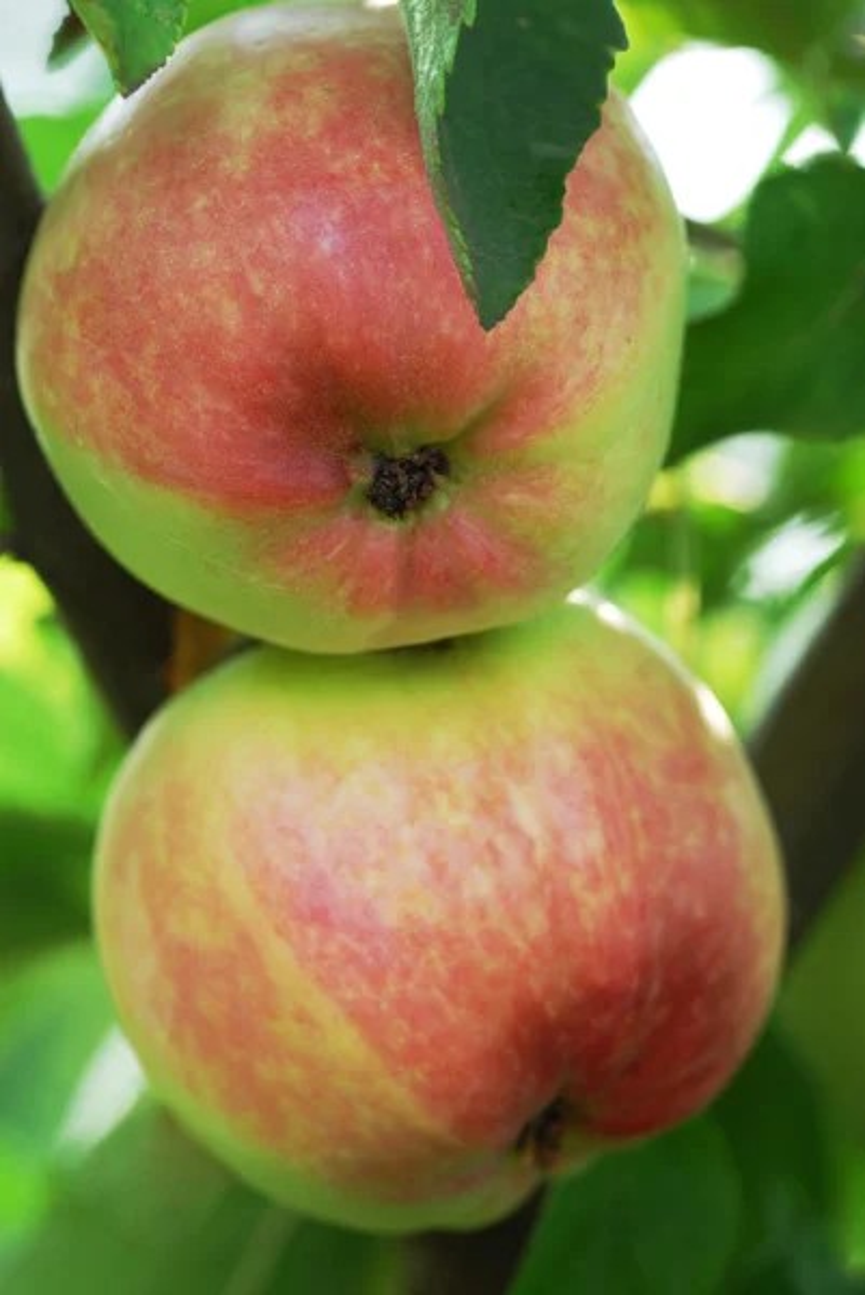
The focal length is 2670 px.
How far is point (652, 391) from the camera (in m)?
0.279
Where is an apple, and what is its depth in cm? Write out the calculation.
Pixel: (438, 914)
Opposite edges: (108, 978), (775, 849)
Apparent span = sqrt((775 - 108)**2 + (978 - 849)**2) = 679 px
True span ~ 7.4 cm
Distance = focal length * true span / apparent span = 2670 * 7.4 / 679 = 29.1 cm
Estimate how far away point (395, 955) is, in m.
0.283
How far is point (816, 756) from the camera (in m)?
0.371
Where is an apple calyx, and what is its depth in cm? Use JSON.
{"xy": [406, 480], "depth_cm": 27.7}
